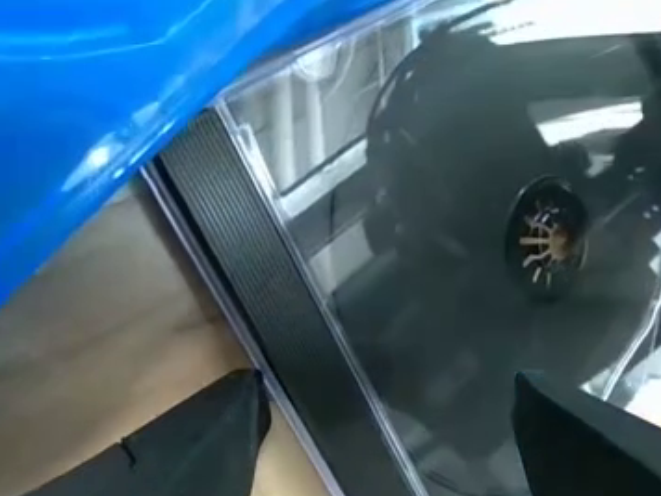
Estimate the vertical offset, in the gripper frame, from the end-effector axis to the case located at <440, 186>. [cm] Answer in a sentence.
The up/down offset of the case located at <440, 186> from the tool axis, in the tool frame, is 3.3cm up.
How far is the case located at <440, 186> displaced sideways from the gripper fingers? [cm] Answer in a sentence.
With respect to the gripper tips, the lateral displacement of the case located at <440, 186> is 1.1cm right.
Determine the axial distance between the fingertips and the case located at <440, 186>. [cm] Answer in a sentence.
The gripper's remaining advance to be level with the case located at <440, 186> is 3.2cm.
